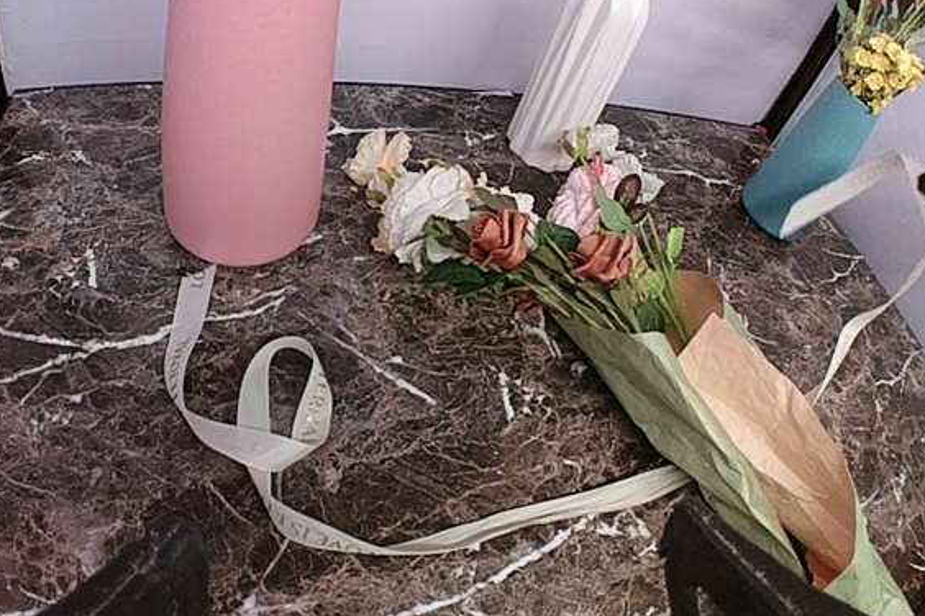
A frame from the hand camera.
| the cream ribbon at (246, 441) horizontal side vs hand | left |
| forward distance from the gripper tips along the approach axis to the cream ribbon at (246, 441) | 16.4 centimeters |
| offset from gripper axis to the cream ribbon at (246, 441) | 10.3 centimeters to the left, 12.9 centimeters down |
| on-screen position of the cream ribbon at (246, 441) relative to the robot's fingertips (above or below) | above |
